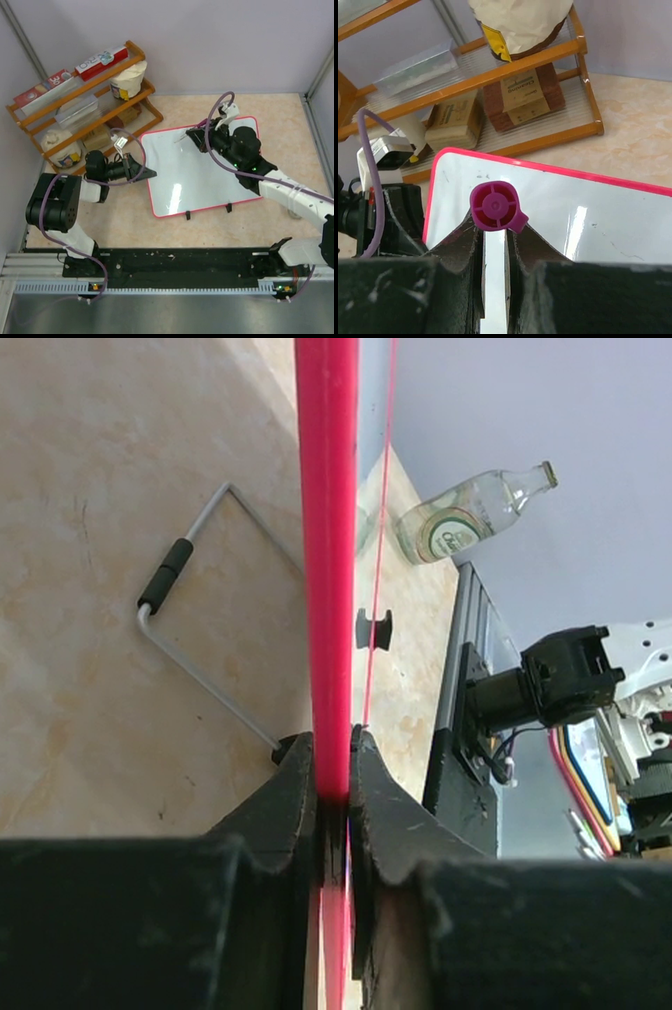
* **point (x=610, y=778) distance to camera:** 1177 mm.
* **true distance point (x=472, y=599) to point (x=223, y=803):** 616 mm.
* **d(point (x=18, y=445), point (x=610, y=778)):** 1238 mm.
* **proximity winner point (x=141, y=663) vs point (x=76, y=772):** Point (x=76, y=772).
* **farther object (point (x=223, y=803) | point (x=472, y=599)):** Point (x=472, y=599).
* **point (x=497, y=659) z distance from camera:** 795 mm.
* **range point (x=76, y=772) to point (x=497, y=659):** 679 mm.
* **point (x=18, y=445) distance to camera:** 229 mm.
